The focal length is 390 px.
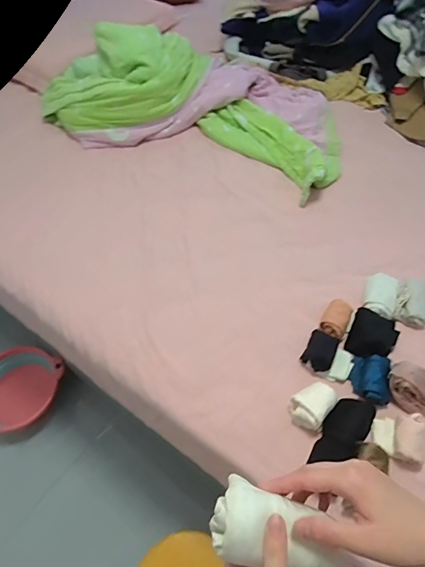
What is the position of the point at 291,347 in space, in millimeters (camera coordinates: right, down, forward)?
(155, 125, 770)

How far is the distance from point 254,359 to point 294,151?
60.6cm

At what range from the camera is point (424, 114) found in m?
1.153

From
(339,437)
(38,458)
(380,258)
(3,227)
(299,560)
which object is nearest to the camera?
(299,560)

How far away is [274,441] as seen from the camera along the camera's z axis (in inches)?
26.54

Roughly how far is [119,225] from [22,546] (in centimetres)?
101.1

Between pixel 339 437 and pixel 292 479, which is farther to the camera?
pixel 339 437

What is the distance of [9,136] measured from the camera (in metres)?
1.293

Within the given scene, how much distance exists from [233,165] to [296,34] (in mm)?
606

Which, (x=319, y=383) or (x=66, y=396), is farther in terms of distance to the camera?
(x=66, y=396)

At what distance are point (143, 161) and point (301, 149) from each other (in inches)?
17.87

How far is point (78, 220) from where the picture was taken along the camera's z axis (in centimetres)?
101.9

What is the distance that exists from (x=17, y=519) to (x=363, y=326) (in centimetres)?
121.5

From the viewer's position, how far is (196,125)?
4.031ft

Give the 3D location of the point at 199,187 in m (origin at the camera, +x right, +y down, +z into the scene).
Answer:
(-0.036, -0.257, 1.059)

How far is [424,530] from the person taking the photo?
0.296 metres

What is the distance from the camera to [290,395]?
716mm

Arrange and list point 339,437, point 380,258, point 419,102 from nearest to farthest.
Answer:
1. point 339,437
2. point 380,258
3. point 419,102

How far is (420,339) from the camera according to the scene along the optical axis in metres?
0.776

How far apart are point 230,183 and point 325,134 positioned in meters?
0.343

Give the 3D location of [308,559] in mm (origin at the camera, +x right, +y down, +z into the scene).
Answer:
(75, 217, 309)

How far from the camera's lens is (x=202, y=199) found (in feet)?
3.375

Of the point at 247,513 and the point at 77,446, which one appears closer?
the point at 247,513
